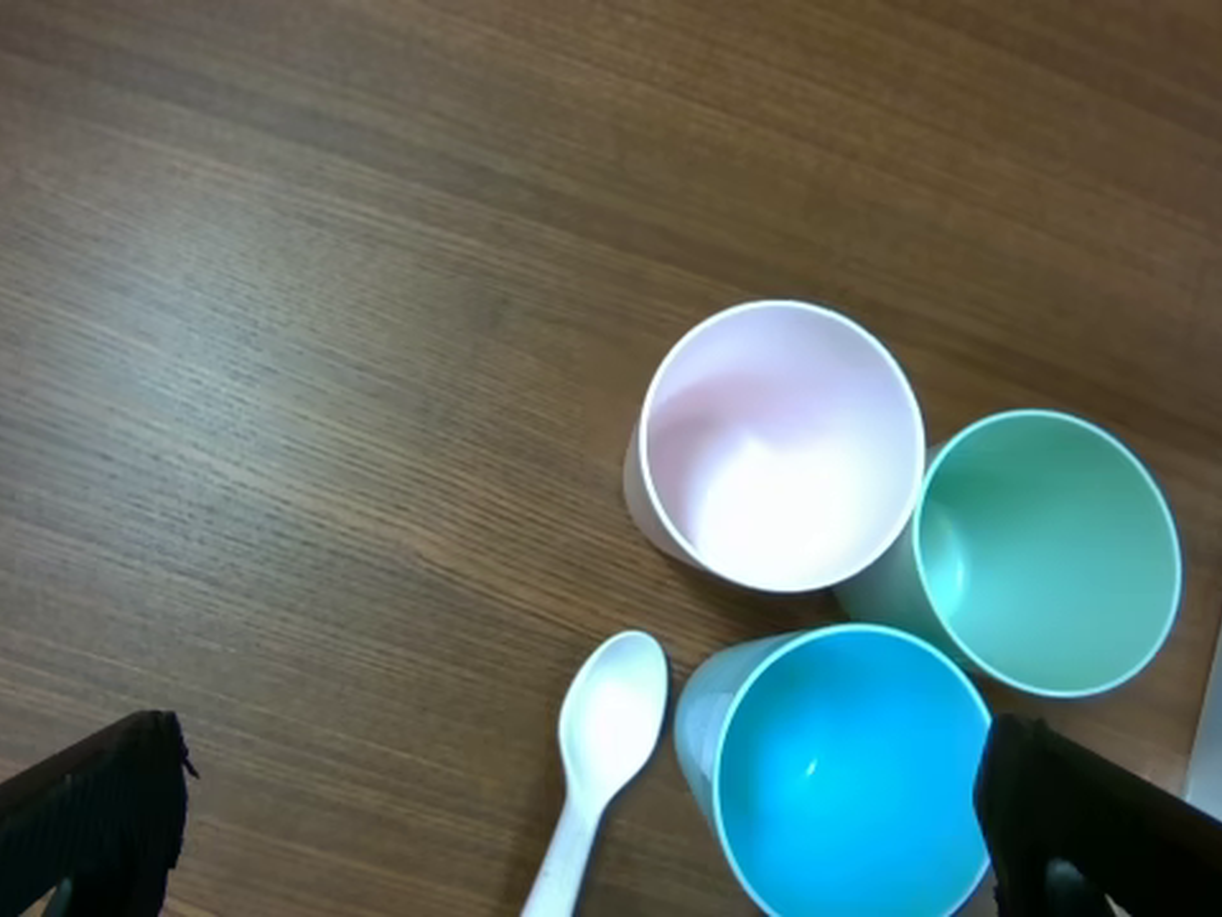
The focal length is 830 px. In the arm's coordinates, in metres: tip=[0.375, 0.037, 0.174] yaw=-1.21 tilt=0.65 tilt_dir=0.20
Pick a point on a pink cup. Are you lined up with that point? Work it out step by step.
Pink cup: at (782, 444)
Going straight down, the gripper lands at: (518, 660)
Offset right in the image ≈ 0.087 m
Offset up in the image ≈ 0.072 m
Image right, in the arm's axes = (cos(yaw), sin(yaw)) = (cos(-1.21), sin(-1.21)) = (0.353, -0.936)
Image up, in the arm's axes = (-sin(yaw), cos(yaw)) = (0.936, 0.353)
Move = offset right × image right + offset up × image up = 0.087 × (0.353, -0.936) + 0.072 × (0.936, 0.353) = (0.098, -0.056) m
New position = tip + move = (0.375, 0.037) + (0.098, -0.056) = (0.473, -0.019) m
Distance to move = √(0.098² + (-0.056)²) = 0.113 m
Lined up (within 0.02 m)? 0.113 ≥ 0.02, so no
